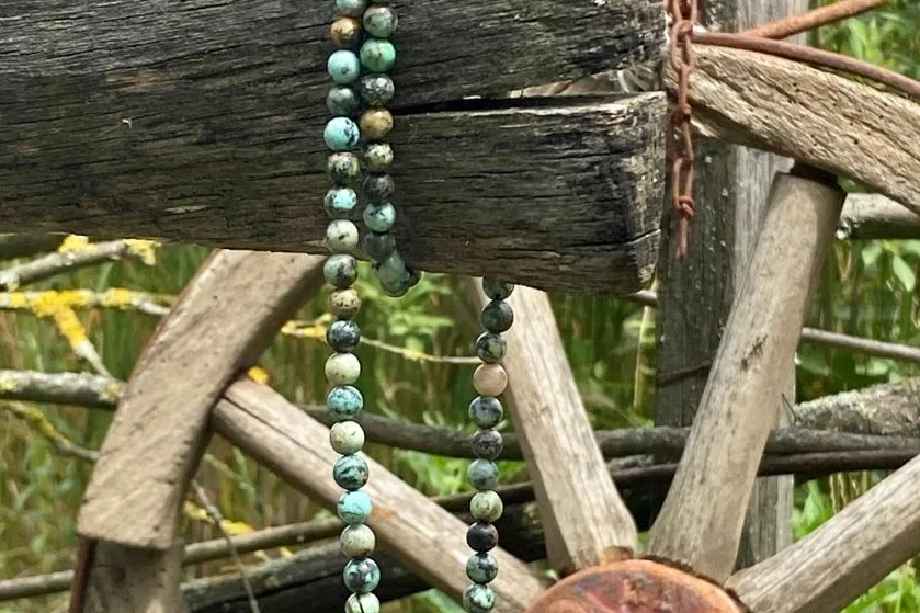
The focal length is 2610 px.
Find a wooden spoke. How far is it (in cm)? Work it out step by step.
Location: (748, 382)
Edges: (689, 567), (815, 180)
Span in the image = √((815 - 689)² + (567 - 180)²) = 407 px
Actual span ≈ 23.9 cm
Depth = focal length × actual span / span in the image = 2610 × 23.9 / 407 = 153.3 cm
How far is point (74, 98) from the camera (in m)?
0.941
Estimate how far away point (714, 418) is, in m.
1.533
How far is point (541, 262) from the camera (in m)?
0.911
